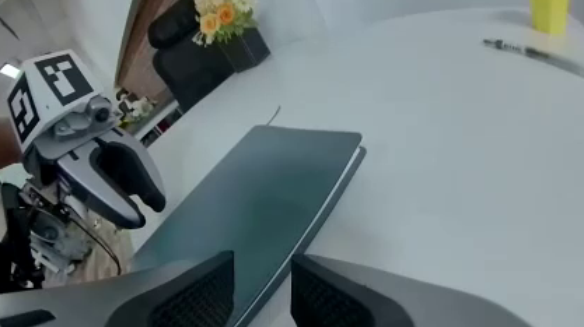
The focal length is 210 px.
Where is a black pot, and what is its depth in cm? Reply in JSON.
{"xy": [247, 49], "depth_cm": 54.2}
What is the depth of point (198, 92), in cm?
102.0
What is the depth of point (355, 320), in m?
0.058
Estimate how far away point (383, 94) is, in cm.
20.2
